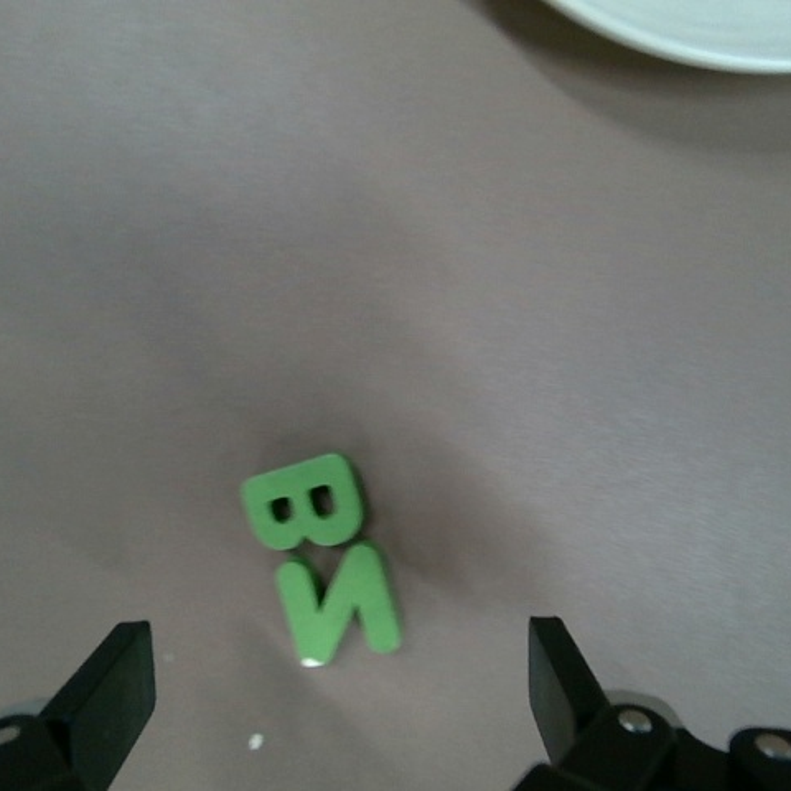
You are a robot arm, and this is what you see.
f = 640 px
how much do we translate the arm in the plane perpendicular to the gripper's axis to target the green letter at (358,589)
right 0.004 m, then up 0.005 m
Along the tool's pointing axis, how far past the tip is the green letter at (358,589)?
roughly 0.014 m
